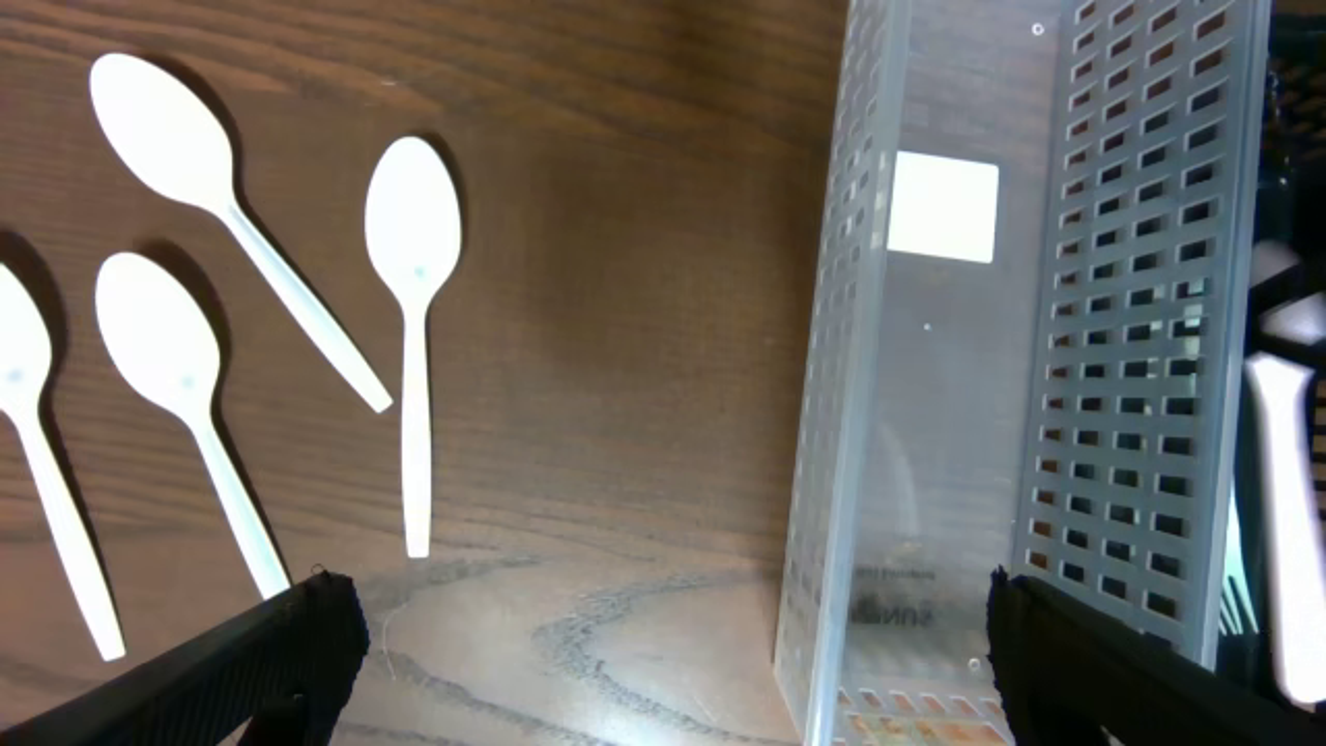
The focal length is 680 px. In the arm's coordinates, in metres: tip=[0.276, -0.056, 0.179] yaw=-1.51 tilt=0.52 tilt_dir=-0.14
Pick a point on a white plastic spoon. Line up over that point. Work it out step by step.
White plastic spoon: pixel (25, 342)
Going straight down, the gripper lands at: (611, 477)
Offset right in the image ~ -0.229 m
Offset up in the image ~ 0.052 m
Image right, in the arm's axes = (cos(yaw), sin(yaw)) = (cos(-1.51), sin(-1.51)) = (0.061, -0.998)
Image up, in the arm's axes = (-sin(yaw), cos(yaw)) = (0.998, 0.061)
Move = offset right * image right + offset up * image up = -0.229 * (0.061, -0.998) + 0.052 * (0.998, 0.061) = (0.038, 0.232) m
Goal = tip + move = (0.276, -0.056) + (0.038, 0.232) = (0.314, 0.176) m
Length of the move = sqrt(0.038**2 + 0.232**2) = 0.235 m
Already lined up (within 0.02 m)? 0.235 >= 0.02, so no
